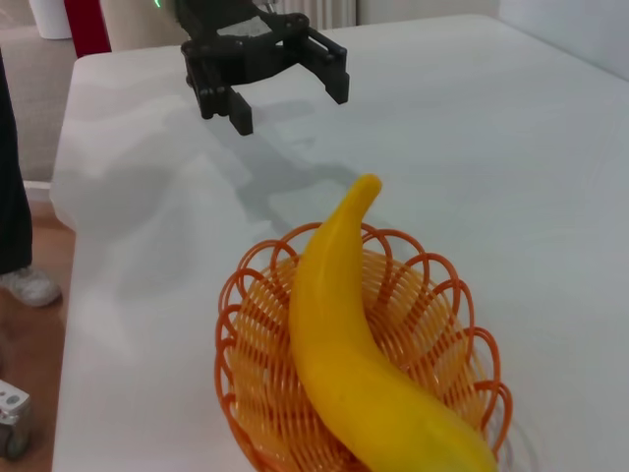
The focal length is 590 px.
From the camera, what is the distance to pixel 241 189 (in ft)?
1.63

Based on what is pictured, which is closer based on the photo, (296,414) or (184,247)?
(296,414)

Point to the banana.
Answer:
[354, 344]

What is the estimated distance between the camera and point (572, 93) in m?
0.65

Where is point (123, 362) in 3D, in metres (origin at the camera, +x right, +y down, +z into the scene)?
(-0.110, 0.069, 0.333)

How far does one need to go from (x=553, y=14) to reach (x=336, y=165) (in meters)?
0.46

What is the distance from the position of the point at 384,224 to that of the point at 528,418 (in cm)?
18.8

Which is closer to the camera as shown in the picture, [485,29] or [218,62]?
[218,62]

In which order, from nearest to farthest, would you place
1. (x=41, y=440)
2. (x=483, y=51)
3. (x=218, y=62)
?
(x=218, y=62), (x=483, y=51), (x=41, y=440)

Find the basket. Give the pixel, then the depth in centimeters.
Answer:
(257, 384), 28.9 centimeters

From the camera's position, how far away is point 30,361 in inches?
56.82

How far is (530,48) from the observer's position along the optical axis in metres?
0.79

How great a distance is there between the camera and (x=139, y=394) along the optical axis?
0.31 m

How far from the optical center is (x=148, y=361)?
13.10 inches

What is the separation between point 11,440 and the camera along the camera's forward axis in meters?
1.19

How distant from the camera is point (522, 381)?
12.21 inches

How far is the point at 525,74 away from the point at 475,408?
1.796 feet

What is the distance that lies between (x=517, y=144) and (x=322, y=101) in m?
0.22

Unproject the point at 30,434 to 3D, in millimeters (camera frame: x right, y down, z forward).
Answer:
(-610, 415, 1265)
